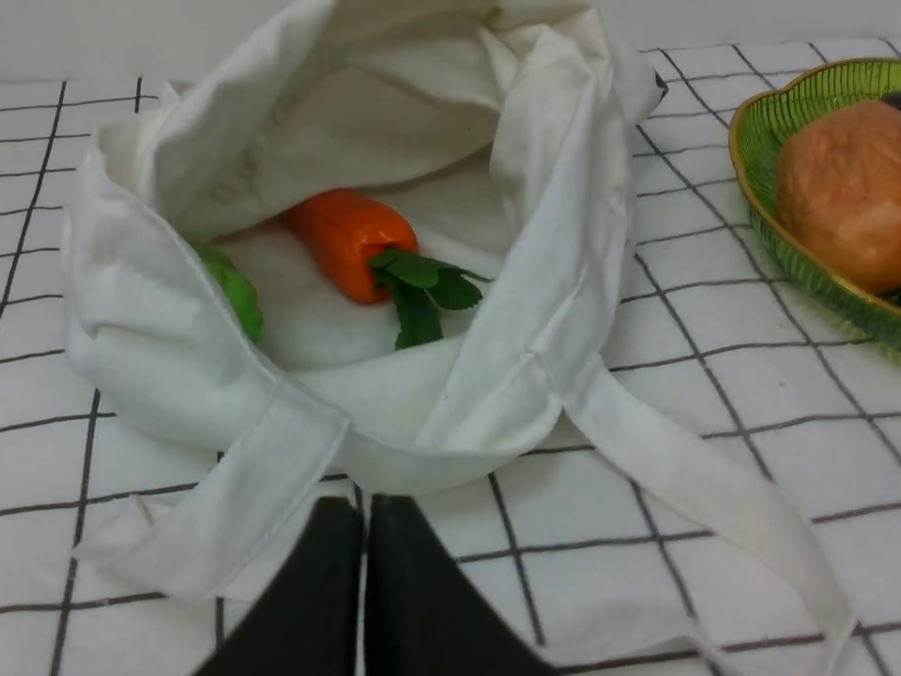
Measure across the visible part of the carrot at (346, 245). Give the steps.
Actual size ≈ 4.0 cm
Edges: (321, 269), (389, 207)
Apparent size = √((389 − 321)² + (269 − 207)²) = 92 px
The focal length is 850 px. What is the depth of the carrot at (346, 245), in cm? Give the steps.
Depth = focal length × actual size / apparent size = 850 × 4.0 / 92 = 37.0 cm
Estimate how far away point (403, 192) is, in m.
0.420
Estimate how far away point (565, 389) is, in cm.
28.4
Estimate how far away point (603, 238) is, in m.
0.314
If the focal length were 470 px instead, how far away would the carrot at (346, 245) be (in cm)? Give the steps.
Depth = focal length × actual size / apparent size = 470 × 4.0 / 92 = 20.4 cm
